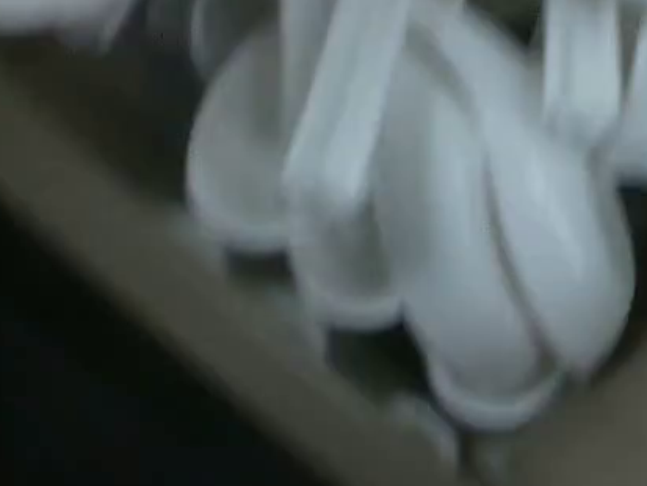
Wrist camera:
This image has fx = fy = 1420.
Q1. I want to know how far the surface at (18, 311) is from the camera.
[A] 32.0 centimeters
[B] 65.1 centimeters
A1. A

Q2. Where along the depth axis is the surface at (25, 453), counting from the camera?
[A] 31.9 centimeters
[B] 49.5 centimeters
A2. A

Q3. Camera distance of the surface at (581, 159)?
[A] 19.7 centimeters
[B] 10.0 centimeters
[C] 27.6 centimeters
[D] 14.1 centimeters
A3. C

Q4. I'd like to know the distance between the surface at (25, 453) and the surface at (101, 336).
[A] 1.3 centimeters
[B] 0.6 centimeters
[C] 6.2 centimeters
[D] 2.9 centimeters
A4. D

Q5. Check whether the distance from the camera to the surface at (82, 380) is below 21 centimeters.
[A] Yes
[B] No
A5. B

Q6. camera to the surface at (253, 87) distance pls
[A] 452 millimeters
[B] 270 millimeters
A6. B

